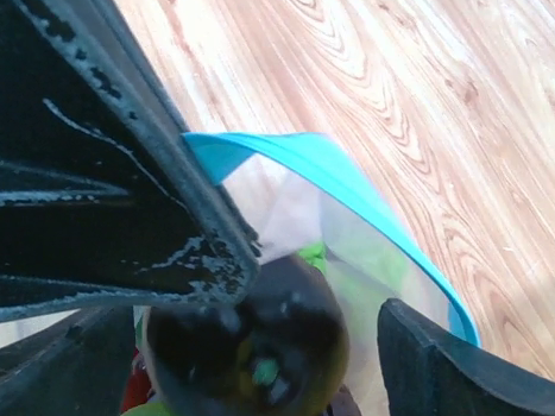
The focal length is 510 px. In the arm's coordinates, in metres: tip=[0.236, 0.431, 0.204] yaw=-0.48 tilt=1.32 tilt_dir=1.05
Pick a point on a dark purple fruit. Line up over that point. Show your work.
Dark purple fruit: at (247, 361)
Going straight down, the gripper lands at: (223, 398)
Gap right in the picture ≈ -0.002 m
Gap up in the picture ≈ -0.019 m, ignoring height (the point only appears above the landing spot because of the viewpoint)
Picture right, in the arm's axes = (cos(yaw), sin(yaw)) = (cos(-0.48), sin(-0.48)) = (0.887, -0.462)
Picture up, in the arm's axes = (-sin(yaw), cos(yaw)) = (0.462, 0.887)
Move = gap right × picture right + gap up × picture up = -0.002 × (0.887, -0.462) + (-0.019) × (0.462, 0.887) = (-0.011, -0.016) m
New position = tip + move = (0.236, 0.431) + (-0.011, -0.016) = (0.225, 0.415) m
Length of the move = √((-0.011)² + (-0.016)²) = 0.019 m
Lined up to begin with (within 0.02 m)? 0.019 < 0.02, so yes
